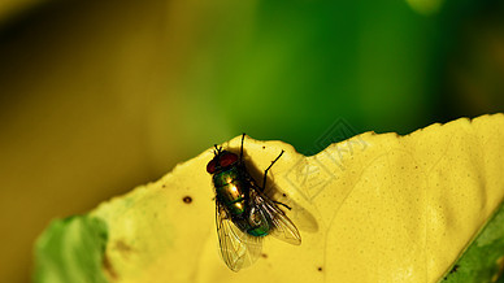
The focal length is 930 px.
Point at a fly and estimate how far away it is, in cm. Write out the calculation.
Location: (244, 210)
Endpoints: (220, 147), (259, 256)
Size in pixels = sqrt((259 - 220)^2 + (256 - 147)^2) = 116 px
True size ≈ 1.0 cm
Depth = focal length * true size / size in pixels = 930 * 1.0 / 116 = 8.0 cm
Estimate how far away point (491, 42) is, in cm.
7.9
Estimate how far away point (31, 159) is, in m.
0.084
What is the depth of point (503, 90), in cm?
7.8
